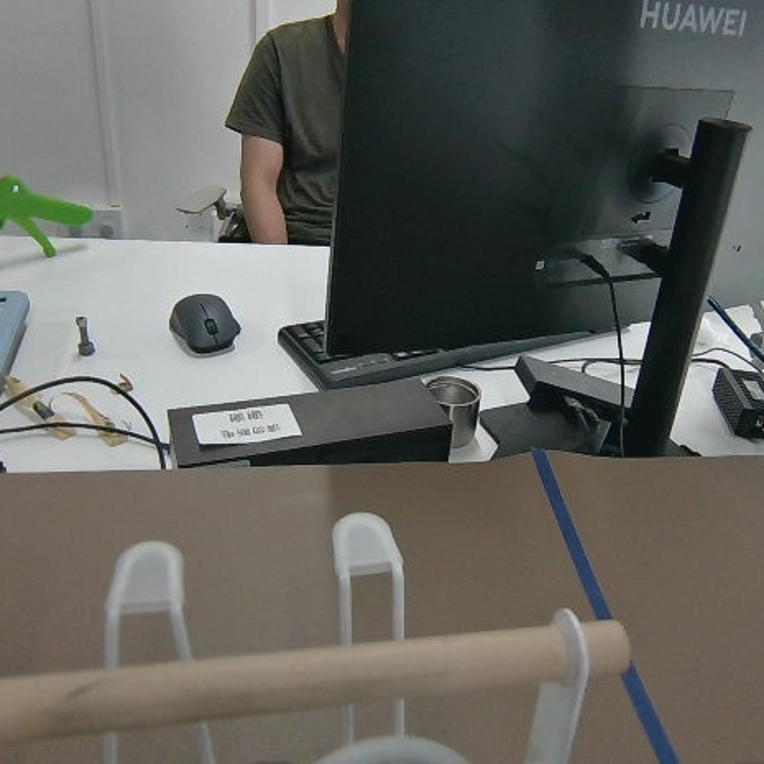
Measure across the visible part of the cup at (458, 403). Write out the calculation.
Actual size ≈ 6.6 cm
Endpoints: (448, 376), (473, 439)
Size in the image = sqrt((473 - 448)^2 + (439 - 376)^2) = 68 px
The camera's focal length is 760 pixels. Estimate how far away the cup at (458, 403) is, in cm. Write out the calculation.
Depth = focal length * actual size / size in the image = 760 * 6.6 / 68 = 73.8 cm
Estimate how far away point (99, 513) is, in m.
0.462
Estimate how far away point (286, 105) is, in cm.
155.4
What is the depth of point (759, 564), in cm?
48.3
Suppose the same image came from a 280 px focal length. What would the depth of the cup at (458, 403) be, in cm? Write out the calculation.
Depth = focal length * actual size / size in the image = 280 * 6.6 / 68 = 27.2 cm
